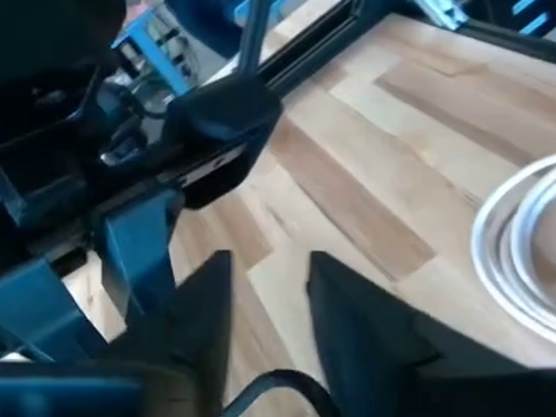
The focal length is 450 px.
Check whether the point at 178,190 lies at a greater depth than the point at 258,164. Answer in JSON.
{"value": false}
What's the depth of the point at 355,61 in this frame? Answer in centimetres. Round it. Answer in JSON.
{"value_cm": 56}
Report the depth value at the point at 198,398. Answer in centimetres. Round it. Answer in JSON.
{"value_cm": 6}
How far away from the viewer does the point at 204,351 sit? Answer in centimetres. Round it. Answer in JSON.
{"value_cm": 6}
